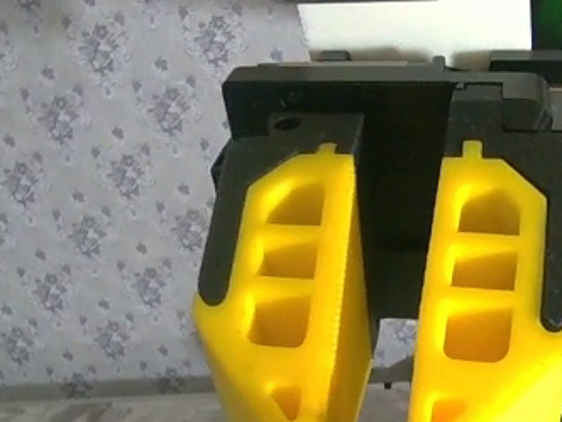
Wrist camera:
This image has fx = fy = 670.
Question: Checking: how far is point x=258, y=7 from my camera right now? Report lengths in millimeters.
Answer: 670 mm

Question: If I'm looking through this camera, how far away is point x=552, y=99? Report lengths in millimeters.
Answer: 144 mm

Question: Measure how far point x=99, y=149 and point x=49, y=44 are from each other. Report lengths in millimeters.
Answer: 111 mm

